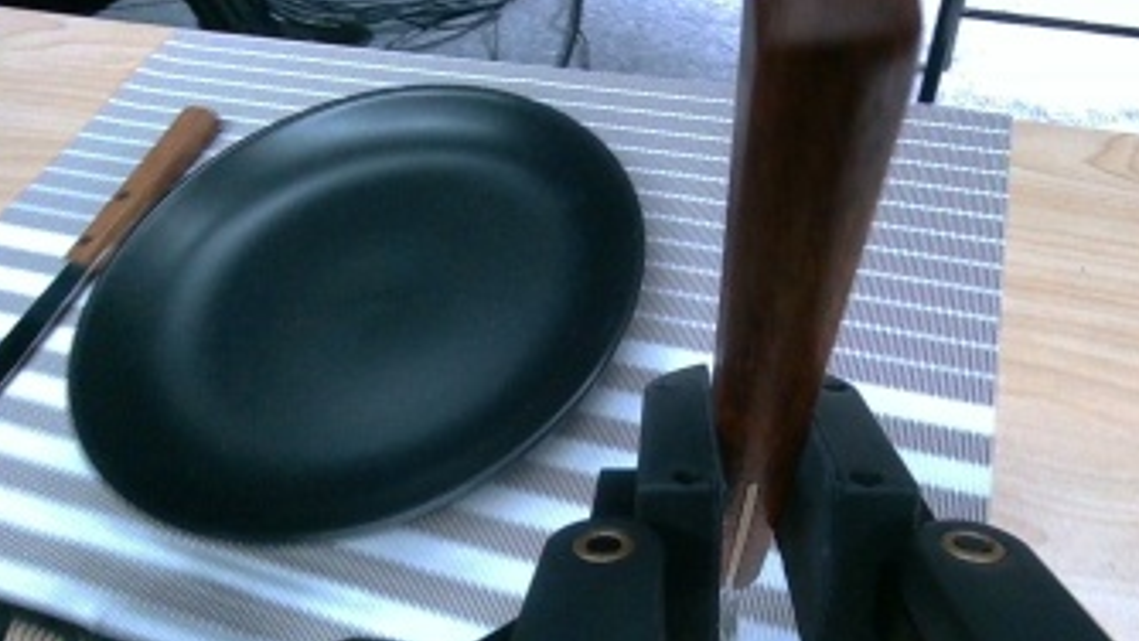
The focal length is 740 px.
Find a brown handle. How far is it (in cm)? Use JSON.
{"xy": [192, 134], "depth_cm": 35.5}
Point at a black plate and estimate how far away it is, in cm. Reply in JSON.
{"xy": [352, 322], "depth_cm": 28.4}
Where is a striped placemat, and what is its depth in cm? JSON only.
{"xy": [56, 550], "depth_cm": 25.6}
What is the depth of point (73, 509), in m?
0.264
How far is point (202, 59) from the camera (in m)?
0.403
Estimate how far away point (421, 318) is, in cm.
28.2
